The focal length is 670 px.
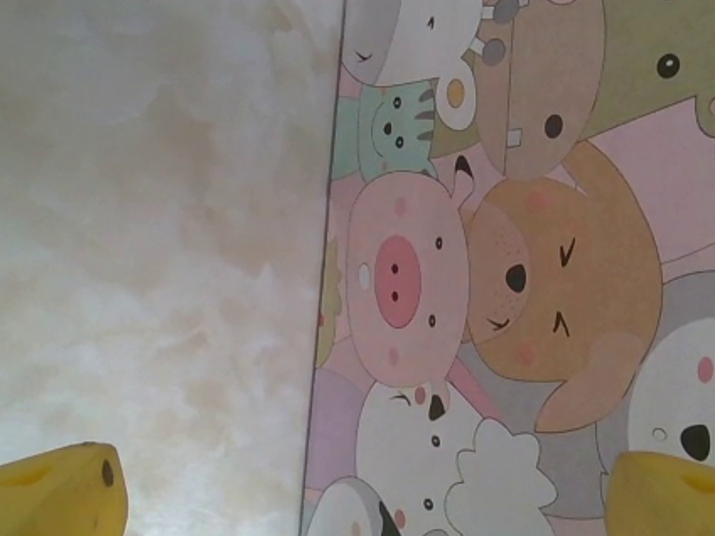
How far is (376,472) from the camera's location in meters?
0.21

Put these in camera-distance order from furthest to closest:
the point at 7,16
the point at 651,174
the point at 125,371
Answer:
the point at 125,371 > the point at 7,16 > the point at 651,174

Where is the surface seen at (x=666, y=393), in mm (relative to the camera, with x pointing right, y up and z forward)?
(65, -27, 141)

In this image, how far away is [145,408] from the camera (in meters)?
0.20

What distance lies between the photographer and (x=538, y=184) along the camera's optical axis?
0.17 metres

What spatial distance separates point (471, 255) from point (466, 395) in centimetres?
3.9

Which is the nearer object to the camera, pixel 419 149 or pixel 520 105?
pixel 520 105

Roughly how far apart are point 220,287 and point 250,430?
2.00 inches

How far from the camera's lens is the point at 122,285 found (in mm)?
194

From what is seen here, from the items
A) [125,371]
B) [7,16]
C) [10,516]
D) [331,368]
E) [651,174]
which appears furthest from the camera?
[331,368]

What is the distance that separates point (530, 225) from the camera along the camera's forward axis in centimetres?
16.9

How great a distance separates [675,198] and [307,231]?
0.419 feet

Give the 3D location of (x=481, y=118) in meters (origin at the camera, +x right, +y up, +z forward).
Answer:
(0.034, 0.042, 0.183)

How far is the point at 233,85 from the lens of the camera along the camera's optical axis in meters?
0.21

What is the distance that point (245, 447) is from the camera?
226 millimetres

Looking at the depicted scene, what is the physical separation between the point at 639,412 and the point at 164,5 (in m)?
0.17

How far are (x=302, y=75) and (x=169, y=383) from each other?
11.1 centimetres

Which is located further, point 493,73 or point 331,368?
point 331,368

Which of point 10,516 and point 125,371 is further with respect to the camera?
point 125,371

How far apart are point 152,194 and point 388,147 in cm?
7.5

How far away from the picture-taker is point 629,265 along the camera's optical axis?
147 millimetres

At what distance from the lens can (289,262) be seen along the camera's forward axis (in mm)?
230

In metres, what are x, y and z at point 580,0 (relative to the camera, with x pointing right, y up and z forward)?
(0.055, 0.065, 0.158)
